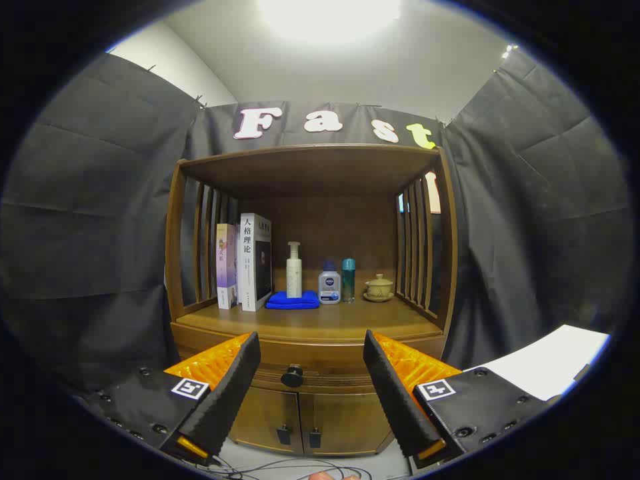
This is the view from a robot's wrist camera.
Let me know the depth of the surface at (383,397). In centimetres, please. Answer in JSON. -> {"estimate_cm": 8.1}
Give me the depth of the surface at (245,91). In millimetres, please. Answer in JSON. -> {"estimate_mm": 1488}
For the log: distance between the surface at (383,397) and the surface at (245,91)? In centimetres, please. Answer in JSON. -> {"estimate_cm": 231.8}
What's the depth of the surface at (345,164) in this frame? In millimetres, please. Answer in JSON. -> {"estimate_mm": 453}
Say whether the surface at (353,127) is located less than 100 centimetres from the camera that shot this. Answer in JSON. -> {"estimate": false}
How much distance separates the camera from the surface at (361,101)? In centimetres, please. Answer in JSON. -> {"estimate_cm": 144.5}
